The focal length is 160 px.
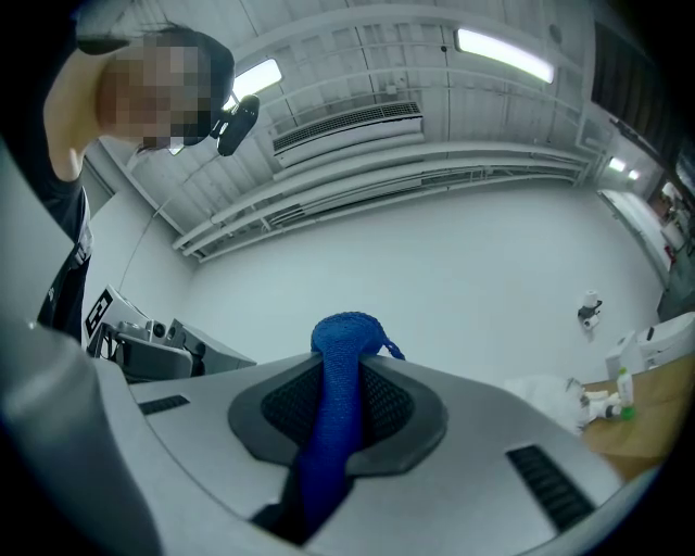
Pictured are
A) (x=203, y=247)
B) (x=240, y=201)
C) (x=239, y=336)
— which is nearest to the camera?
(x=239, y=336)

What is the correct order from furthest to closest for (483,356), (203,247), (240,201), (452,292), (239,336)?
(203,247) → (240,201) → (239,336) → (452,292) → (483,356)

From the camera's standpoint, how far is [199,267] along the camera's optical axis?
2.04m

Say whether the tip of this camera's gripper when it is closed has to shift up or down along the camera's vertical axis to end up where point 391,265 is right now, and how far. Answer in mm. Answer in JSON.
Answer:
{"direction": "up", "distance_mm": 112}

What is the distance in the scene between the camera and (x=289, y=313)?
47.28 inches

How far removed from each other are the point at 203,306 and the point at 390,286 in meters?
2.02

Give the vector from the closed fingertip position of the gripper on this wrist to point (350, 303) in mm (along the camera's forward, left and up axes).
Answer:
(1004, -50, -154)

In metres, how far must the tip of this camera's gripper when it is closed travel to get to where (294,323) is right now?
1.14

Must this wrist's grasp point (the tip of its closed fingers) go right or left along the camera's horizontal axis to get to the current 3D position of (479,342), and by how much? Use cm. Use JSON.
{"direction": "right", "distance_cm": 78.0}

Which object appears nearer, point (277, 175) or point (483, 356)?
point (483, 356)

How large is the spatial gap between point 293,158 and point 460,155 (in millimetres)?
1643

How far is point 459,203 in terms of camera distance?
1.34 metres

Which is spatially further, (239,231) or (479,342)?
(239,231)

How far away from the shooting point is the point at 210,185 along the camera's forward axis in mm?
1473

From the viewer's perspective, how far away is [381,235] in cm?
137.3

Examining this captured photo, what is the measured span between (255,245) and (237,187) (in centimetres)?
73.6

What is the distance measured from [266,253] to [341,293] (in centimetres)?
104.1

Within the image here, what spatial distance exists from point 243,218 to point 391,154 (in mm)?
1556

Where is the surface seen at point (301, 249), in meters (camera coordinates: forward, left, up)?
(1.555, 0.415, 0.237)

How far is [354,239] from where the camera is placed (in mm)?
1429

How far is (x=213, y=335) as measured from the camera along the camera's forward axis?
1.29 metres

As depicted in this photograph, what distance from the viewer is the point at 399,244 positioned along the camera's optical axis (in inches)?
49.92

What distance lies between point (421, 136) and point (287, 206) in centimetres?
138.9

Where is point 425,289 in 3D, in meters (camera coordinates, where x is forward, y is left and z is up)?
(1.013, -0.536, -0.105)

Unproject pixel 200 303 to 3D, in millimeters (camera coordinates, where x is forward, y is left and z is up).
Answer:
(1591, 1739, -365)

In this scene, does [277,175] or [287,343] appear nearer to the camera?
[287,343]

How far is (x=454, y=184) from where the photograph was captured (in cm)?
135.5
